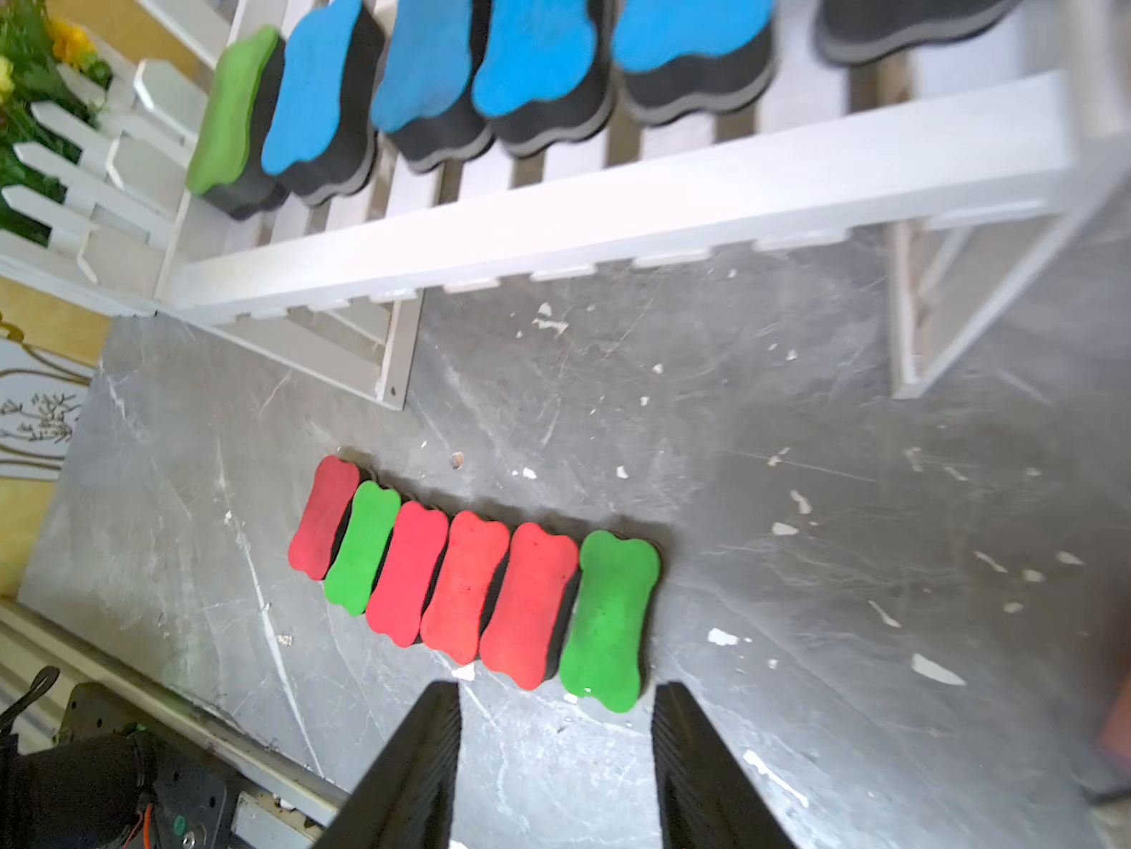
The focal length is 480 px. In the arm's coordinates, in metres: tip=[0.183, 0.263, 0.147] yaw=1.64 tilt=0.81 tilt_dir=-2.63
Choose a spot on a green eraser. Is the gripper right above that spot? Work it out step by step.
Green eraser: at (609, 616)
Where the gripper would land: (679, 625)
Gap right in the picture ~ -0.028 m
Gap up in the picture ~ 0.004 m
Picture right, in the arm's axes = (cos(yaw), sin(yaw)) = (cos(1.64), sin(1.64)) = (-0.069, 0.998)
Picture up, in the arm's axes = (-sin(yaw), cos(yaw)) = (-0.998, -0.069)
Move = gap right * picture right + gap up * picture up = -0.028 * (-0.069, 0.998) + 0.004 * (-0.998, -0.069) = (-0.002, -0.028) m
Goal = tip + move = (0.183, 0.263) + (-0.002, -0.028) = (0.181, 0.235) m
Distance to move = sqrt((-0.002)**2 + (-0.028)**2) = 0.028 m
Lined up (within 0.02 m)? 0.028 >= 0.02, so no
